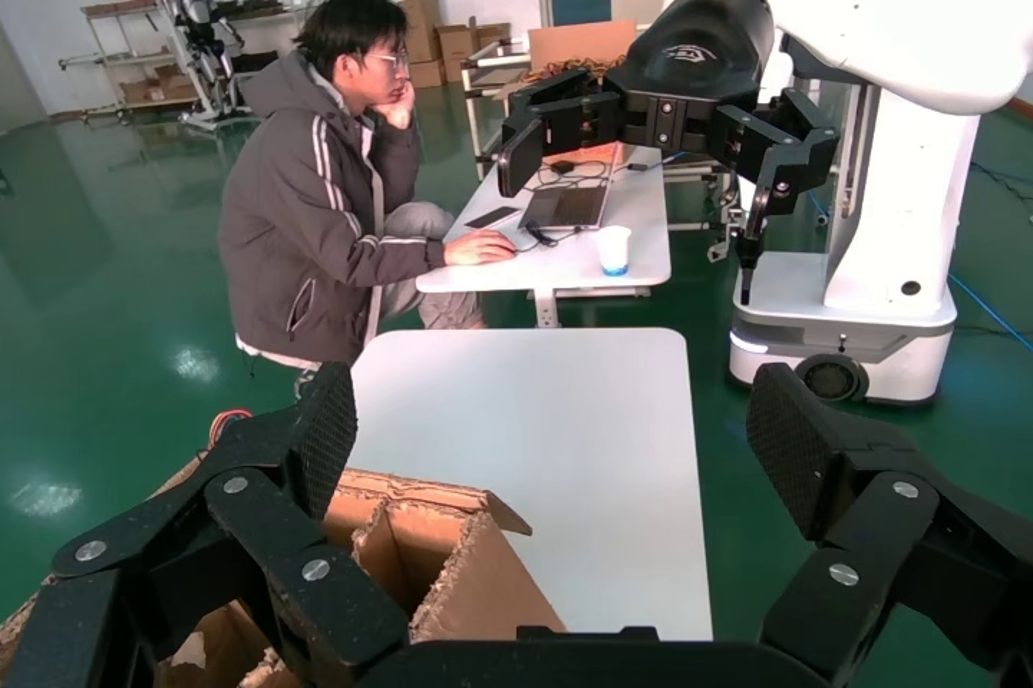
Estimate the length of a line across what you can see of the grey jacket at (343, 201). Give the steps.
Physical size ~ 48.8 cm
Edge pixels: (221, 225), (414, 188)
Size in pixels = sqrt((414 - 221)**2 + (225 - 188)**2) = 197 px
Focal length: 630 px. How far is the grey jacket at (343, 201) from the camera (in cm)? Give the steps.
Distance from the camera = focal length * physical size / size in pixels = 630 * 48.8 / 197 = 156.1 cm
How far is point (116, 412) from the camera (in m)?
2.34
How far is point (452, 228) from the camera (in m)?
1.65
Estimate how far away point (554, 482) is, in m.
0.82
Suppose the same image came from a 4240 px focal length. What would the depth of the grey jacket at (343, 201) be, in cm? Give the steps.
Distance from the camera = focal length * physical size / size in pixels = 4240 * 48.8 / 197 = 1050.3 cm
